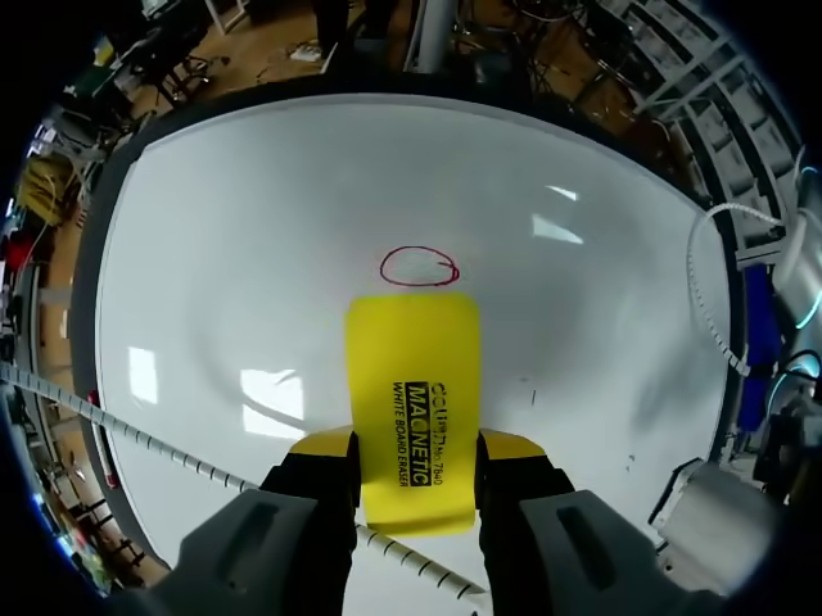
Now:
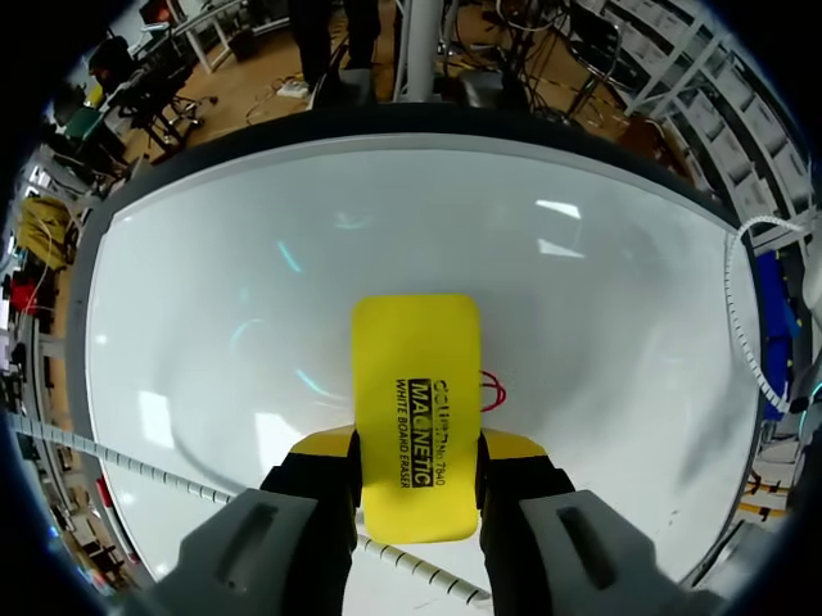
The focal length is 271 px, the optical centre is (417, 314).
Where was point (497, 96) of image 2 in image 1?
[503, 78]
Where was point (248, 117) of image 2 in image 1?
[259, 77]
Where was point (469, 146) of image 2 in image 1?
[452, 107]
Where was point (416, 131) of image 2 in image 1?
[413, 93]
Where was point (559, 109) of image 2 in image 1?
[565, 97]
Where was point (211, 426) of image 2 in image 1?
[222, 295]
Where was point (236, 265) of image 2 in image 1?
[266, 173]
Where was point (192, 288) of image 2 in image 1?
[224, 191]
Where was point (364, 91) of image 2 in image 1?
[377, 59]
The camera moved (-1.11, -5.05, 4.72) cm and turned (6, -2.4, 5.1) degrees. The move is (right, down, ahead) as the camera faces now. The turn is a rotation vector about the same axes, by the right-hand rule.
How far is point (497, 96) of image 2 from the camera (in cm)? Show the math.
In image 1: (503, 78)
Lens distortion: too large to triangulate
Depth by eye ≈ 65.7 cm
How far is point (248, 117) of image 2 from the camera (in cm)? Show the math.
In image 1: (259, 77)
Lens distortion: too large to triangulate
Depth by eye ≈ 106.4 cm
